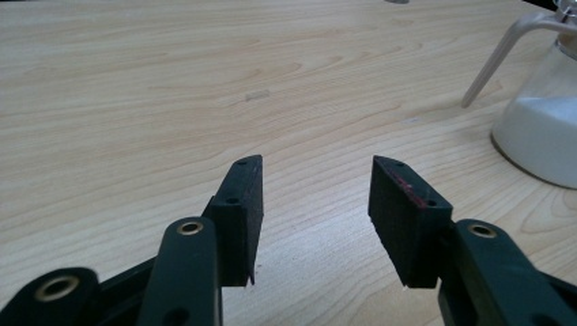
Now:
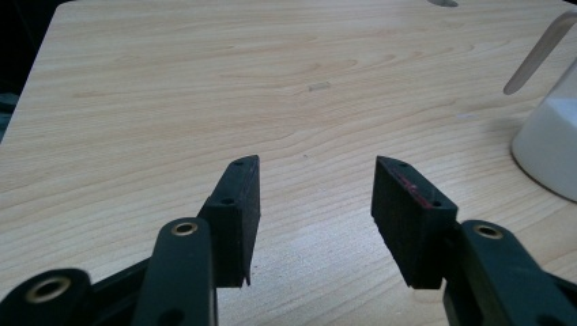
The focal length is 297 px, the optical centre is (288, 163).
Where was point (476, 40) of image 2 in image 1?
[426, 37]
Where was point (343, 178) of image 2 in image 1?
[274, 201]
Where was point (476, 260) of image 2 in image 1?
on the gripper
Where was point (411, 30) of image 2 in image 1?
[361, 29]
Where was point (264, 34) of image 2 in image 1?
[203, 38]
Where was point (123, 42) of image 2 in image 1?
[37, 52]
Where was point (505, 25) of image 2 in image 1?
[454, 21]
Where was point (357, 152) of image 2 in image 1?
[292, 169]
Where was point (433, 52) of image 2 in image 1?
[381, 52]
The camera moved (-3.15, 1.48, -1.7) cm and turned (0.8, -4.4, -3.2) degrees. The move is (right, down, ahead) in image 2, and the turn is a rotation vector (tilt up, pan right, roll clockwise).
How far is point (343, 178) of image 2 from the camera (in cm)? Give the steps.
Same point in image 1: (274, 201)
Lens distortion: small
Without the rotation = (274, 201) rotated by (-0.8, 4.4, 3.2) degrees = (295, 205)
Shift in x = 295 - 343 = -48 px
Pixels from centre = 295 - 288 = 7 px
Depth = (focal length × move right - pixels from centre × move ahead) / shift = (297 × (-3.15) - 7 × (-1.7)) / (-48) = (-935.55 - (-11.9)) / (-48) = -923.65 / (-48) = 19.2 cm
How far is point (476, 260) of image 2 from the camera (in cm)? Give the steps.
Same point in image 1: it moves with the camera, so can't triangulate
Depth ≈ 5.8 cm
